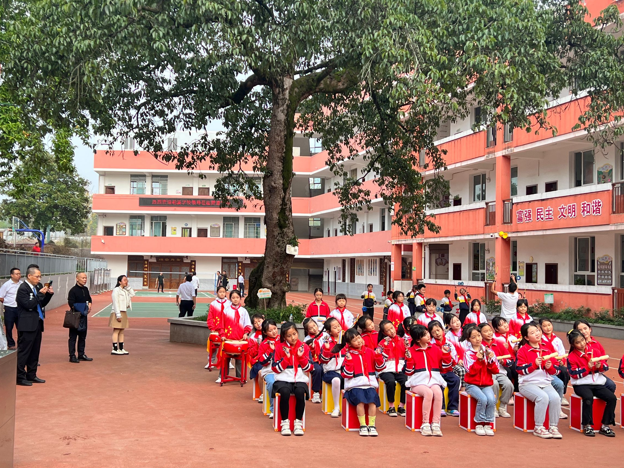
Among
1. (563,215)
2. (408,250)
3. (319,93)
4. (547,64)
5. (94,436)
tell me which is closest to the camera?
(94,436)

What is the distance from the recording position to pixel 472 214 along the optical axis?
28.0 m

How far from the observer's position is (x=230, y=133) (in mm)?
18562

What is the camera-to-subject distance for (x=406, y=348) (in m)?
8.74

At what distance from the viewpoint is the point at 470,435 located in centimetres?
793

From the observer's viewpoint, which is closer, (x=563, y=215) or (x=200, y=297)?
(x=563, y=215)

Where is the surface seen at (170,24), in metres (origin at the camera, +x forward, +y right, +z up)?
(11.79, -2.50, 3.70)

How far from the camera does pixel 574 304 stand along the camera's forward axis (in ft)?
75.3

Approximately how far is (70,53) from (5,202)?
47162 mm

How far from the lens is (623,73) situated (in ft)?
47.2

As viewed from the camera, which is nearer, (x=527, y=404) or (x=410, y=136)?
(x=527, y=404)

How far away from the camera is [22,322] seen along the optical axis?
1041cm

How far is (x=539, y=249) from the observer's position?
86.1 feet

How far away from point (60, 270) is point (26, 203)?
2042 centimetres

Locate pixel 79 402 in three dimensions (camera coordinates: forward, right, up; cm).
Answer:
(923, -323, -235)

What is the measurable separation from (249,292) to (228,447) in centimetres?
969

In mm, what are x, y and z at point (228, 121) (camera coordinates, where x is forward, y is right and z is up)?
(18158, -2281, 3059)

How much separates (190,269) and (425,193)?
37.7 m

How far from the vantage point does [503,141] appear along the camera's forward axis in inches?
1023

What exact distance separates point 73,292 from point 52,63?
428cm

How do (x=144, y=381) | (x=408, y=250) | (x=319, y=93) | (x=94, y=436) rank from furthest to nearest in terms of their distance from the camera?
(x=408, y=250)
(x=319, y=93)
(x=144, y=381)
(x=94, y=436)

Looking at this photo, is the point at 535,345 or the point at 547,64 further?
the point at 547,64

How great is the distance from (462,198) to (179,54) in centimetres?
2097
